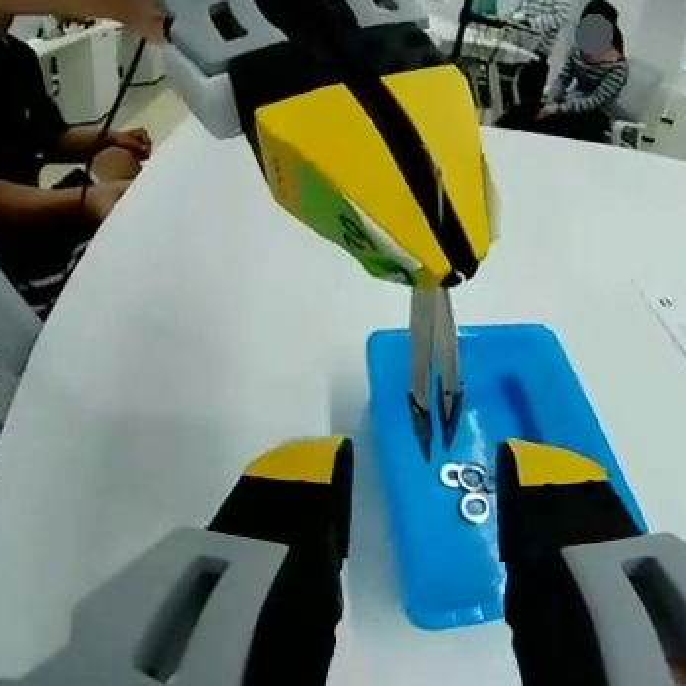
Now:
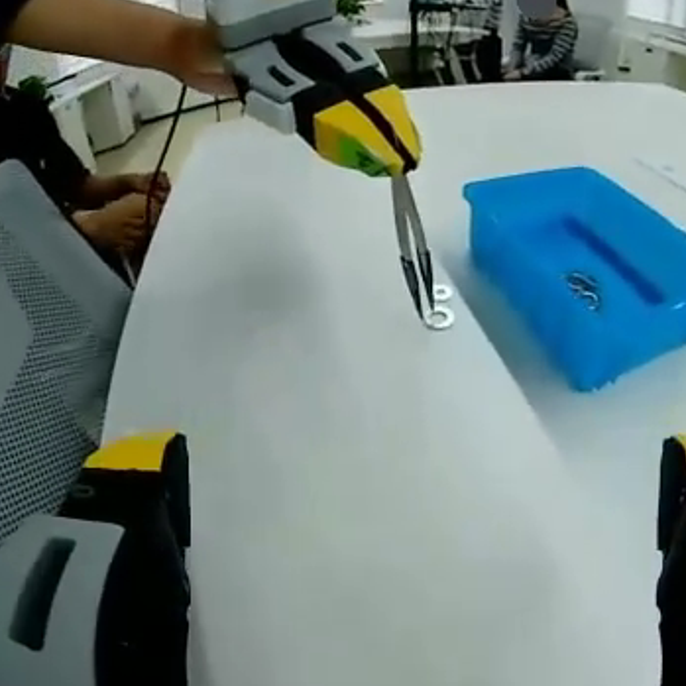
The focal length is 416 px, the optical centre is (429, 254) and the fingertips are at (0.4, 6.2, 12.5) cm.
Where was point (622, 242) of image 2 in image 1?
[550, 432]
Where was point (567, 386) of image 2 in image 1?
[405, 615]
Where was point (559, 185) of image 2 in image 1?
[507, 345]
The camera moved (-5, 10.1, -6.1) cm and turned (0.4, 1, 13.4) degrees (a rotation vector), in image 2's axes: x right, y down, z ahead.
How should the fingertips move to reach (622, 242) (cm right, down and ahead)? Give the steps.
Same point in image 1: (550, 432)
Lens distortion: too large to triangulate
Depth ≈ 29.4 cm
Right of the camera ≈ 14.7 cm
Down from the camera ≈ -0.9 cm
Offset = (right, down, depth) - fingertips = (14.7, -0.9, 29.4) - (0.4, 6.2, 12.5) = (14.3, -7.1, 16.9) cm
Between the fingers? no
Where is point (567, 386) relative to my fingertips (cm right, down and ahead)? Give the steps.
Same point in image 1: (405, 615)
Lens distortion: too large to triangulate
Depth ≈ 20.9 cm
Right of the camera ≈ 7.5 cm
Down from the camera ≈ 7.2 cm
Offset = (right, down, depth) - fingertips = (7.5, 7.2, 20.9) - (0.4, 6.2, 12.5) = (7.1, 1.0, 8.4) cm
Between the fingers? no
